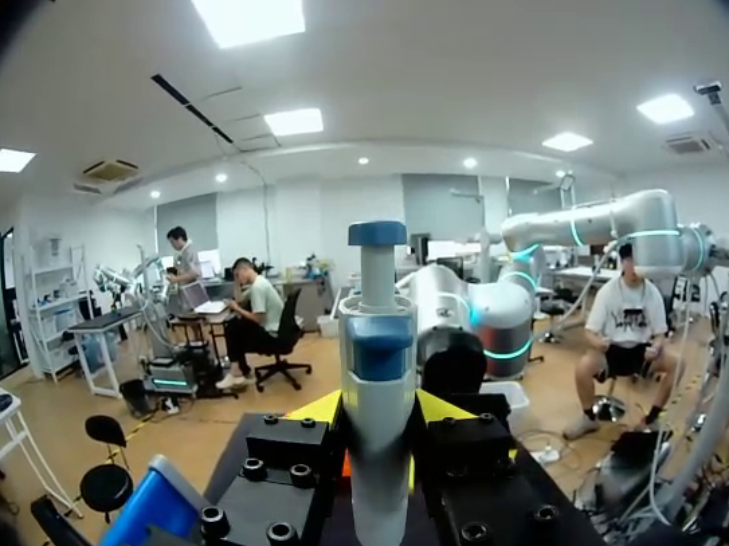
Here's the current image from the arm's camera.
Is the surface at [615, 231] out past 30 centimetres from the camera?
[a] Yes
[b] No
a
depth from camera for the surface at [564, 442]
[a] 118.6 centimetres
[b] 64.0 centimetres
a
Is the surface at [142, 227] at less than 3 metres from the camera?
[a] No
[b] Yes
a
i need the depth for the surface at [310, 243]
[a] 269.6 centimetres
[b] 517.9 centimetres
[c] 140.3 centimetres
b
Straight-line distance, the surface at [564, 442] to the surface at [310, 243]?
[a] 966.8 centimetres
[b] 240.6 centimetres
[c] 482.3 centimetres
c
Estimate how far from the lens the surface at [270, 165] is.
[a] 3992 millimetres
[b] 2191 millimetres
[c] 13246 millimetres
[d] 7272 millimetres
a
